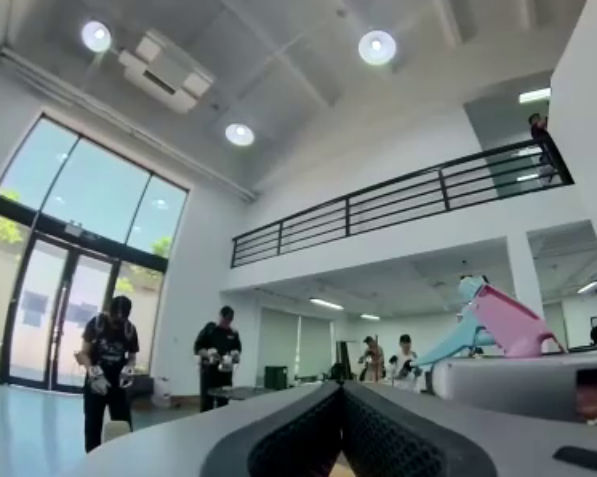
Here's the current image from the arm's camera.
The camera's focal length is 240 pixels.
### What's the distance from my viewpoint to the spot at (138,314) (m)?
3.50

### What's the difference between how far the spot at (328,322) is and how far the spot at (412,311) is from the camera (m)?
1.66

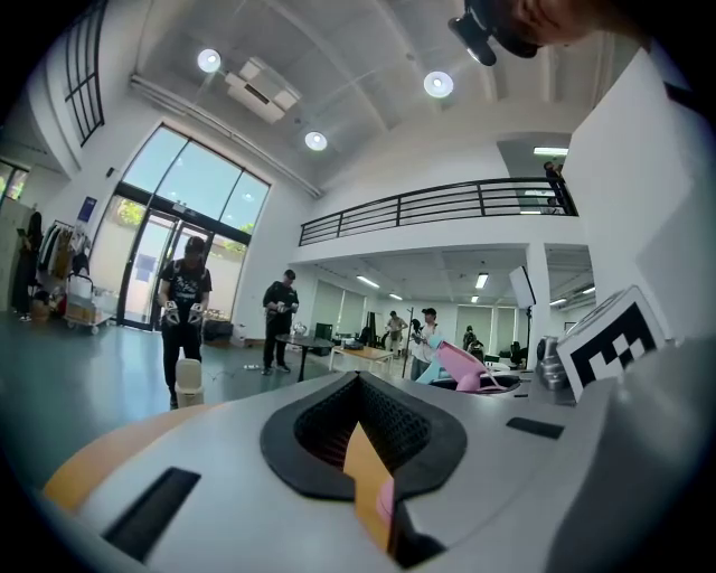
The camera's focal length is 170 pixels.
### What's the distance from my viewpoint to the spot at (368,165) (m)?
3.28

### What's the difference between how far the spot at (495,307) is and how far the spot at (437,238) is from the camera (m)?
2.57

